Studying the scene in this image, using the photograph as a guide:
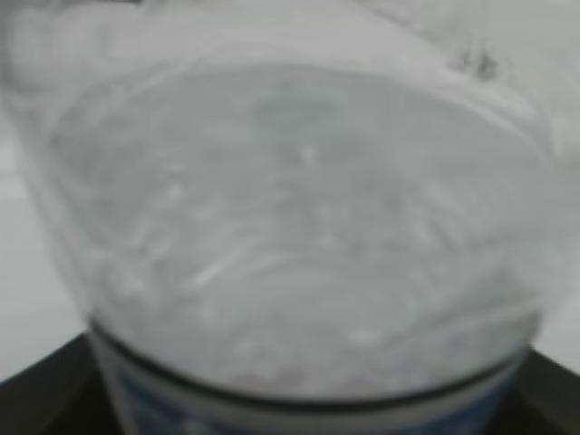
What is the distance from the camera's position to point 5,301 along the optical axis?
206 millimetres

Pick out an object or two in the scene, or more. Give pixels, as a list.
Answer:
- bottle (290, 235)

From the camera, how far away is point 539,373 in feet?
0.240

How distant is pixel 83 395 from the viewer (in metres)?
0.069

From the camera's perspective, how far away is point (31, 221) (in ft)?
0.831

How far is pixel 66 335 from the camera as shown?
0.626 ft

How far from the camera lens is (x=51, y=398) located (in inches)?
2.63
